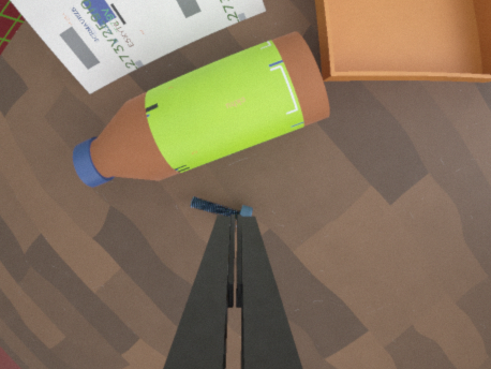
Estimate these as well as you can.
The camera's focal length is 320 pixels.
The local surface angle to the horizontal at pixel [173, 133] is 10°.
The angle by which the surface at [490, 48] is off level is 90°.
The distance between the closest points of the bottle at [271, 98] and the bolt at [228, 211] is 0.022 metres.
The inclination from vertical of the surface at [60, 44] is 43°.
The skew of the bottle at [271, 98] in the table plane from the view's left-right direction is 21°.
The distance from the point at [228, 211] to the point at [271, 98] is 0.086 metres.
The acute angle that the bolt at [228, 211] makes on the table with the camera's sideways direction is 15°.
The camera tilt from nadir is 13°.
